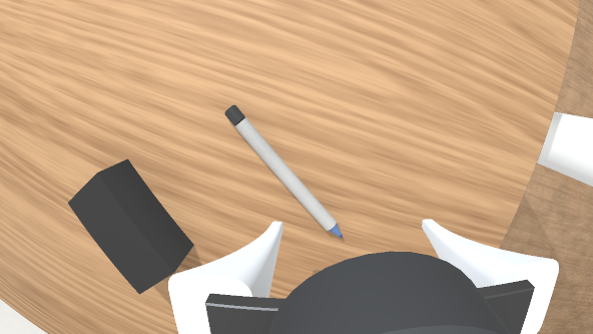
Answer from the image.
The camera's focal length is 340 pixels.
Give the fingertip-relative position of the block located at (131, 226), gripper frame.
0.131 metres left, then 0.012 metres down, then 0.011 metres forward
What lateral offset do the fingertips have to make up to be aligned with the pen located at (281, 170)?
0.041 metres left
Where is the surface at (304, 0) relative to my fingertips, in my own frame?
0.027 metres left, then 0.124 metres up, then 0.049 metres forward
